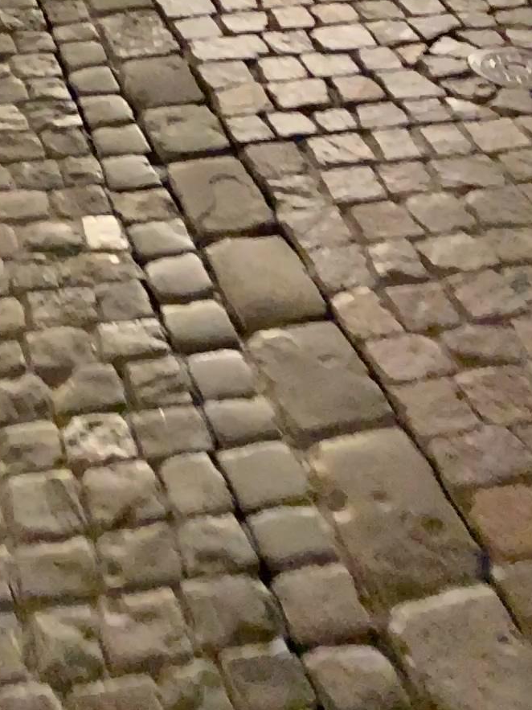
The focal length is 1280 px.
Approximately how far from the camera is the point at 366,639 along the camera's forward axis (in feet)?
5.04

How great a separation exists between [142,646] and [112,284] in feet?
2.25

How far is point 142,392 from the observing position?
182 cm

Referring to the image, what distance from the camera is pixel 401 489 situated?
1.72 meters

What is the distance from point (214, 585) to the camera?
1565 mm

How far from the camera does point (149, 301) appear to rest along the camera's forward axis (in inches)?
77.8

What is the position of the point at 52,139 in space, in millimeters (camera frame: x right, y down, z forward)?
(-392, -395, 2311)

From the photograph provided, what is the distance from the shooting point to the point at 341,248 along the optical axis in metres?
2.13

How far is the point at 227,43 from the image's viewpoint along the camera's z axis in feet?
8.73

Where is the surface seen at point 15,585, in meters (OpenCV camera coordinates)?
(-0.30, 0.27, 1.53)

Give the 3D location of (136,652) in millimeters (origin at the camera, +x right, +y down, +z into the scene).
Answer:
(-147, 333, 1478)

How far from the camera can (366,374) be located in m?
1.89

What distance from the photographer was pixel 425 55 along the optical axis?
268 cm
